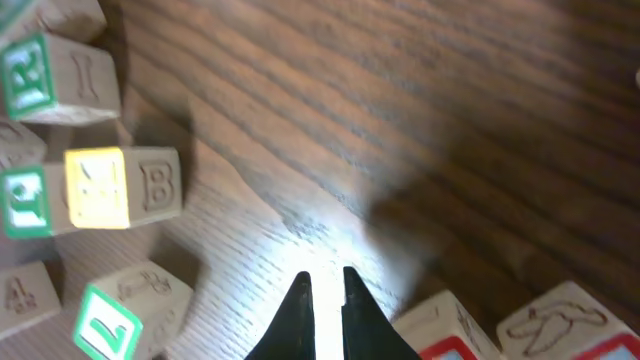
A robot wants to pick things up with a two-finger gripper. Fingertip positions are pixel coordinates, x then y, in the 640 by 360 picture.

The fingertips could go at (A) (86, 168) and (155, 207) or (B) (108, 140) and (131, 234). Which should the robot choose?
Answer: B

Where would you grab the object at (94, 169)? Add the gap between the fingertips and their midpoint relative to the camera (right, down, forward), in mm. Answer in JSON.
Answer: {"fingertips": [[142, 125], [144, 239]], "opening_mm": 52, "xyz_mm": [-78, 2, 146]}

